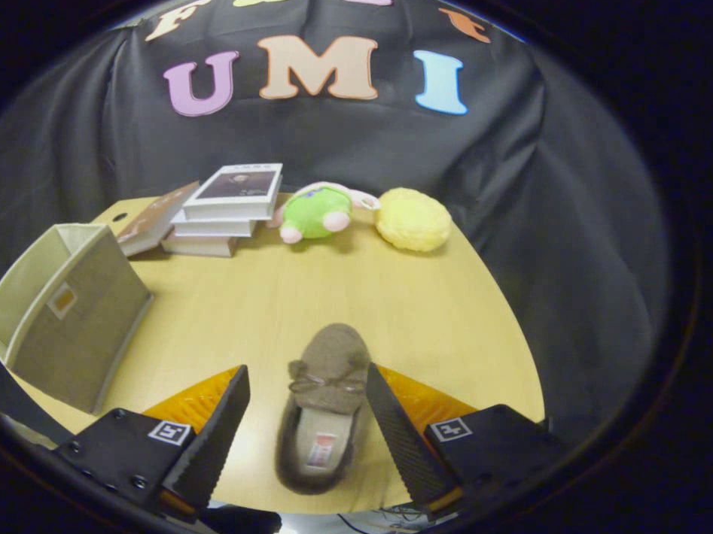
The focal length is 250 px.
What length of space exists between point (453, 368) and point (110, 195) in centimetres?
131.2

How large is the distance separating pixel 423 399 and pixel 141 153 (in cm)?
114.3

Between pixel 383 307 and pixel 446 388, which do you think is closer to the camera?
pixel 446 388

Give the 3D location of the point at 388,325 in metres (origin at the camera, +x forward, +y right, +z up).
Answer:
(0.367, 0.050, -0.101)

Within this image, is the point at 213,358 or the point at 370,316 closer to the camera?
the point at 213,358

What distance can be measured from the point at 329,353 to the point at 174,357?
0.227m

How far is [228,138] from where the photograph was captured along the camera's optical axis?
25.79 inches

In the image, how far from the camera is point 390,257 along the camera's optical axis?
491 mm

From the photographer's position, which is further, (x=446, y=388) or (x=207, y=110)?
(x=207, y=110)

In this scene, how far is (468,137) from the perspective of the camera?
0.656 m

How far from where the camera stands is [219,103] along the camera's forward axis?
21.85 inches

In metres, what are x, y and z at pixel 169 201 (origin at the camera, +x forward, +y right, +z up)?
(0.458, -0.447, 0.194)

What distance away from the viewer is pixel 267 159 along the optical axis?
733mm

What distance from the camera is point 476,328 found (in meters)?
0.379

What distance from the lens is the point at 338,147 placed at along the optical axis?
2.368ft

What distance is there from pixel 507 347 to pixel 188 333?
1.719ft

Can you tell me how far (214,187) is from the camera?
43.5cm
